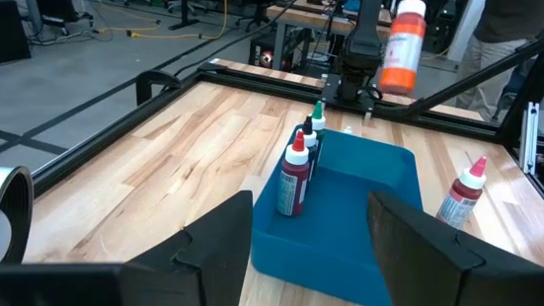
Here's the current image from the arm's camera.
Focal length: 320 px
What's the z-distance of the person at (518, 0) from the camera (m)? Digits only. 1.50
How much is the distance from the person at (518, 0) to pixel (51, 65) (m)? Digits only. 3.42
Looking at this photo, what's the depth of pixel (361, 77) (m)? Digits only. 0.72
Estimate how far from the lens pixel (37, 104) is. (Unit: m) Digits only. 2.27
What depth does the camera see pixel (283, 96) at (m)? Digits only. 0.77
